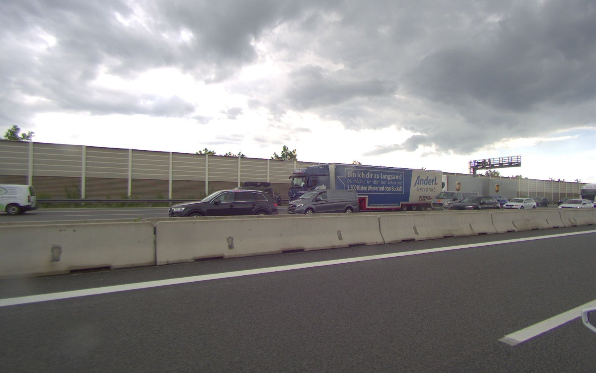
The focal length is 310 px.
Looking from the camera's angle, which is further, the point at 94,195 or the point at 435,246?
the point at 94,195

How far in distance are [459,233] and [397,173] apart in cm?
1824

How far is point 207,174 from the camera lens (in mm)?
36563

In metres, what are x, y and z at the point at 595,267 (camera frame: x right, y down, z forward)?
(6.08, 1.55, 6.30)

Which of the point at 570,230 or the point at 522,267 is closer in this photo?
the point at 522,267

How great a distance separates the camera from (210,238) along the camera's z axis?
6573mm

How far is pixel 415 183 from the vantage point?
29.8 m

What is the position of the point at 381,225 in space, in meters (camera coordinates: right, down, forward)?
(2.40, 1.04, 9.11)

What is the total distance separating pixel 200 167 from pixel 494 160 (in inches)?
1993

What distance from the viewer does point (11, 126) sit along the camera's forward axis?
36036mm

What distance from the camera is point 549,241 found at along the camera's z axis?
9.64 meters

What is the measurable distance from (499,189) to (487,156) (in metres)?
14.7

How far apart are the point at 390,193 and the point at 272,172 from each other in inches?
697

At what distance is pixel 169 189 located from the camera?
3428cm

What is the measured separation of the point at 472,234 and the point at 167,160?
32018 millimetres

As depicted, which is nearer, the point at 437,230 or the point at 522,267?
the point at 522,267

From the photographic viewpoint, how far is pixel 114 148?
1255 inches

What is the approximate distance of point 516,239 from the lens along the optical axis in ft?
32.3

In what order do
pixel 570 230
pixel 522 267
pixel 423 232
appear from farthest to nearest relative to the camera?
pixel 570 230 → pixel 423 232 → pixel 522 267

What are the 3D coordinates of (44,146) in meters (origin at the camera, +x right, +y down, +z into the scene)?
(-24.23, -3.80, 29.01)

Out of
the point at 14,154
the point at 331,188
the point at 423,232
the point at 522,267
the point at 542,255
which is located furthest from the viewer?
the point at 14,154

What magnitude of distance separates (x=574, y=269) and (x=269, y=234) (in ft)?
20.6

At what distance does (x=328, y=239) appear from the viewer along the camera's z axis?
7967mm
